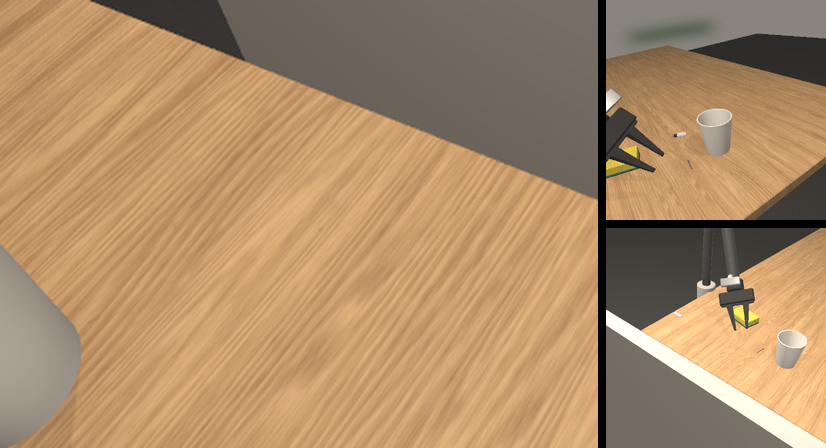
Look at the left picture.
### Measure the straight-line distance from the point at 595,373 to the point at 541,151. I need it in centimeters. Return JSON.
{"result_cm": 58.5}

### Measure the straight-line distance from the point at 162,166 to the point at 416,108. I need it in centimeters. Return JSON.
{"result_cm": 58.5}

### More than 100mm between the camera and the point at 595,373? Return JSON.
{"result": true}

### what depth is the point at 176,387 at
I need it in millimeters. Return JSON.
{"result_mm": 251}

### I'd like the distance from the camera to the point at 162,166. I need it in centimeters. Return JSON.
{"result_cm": 32.8}

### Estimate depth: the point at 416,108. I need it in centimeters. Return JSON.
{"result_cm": 84.6}

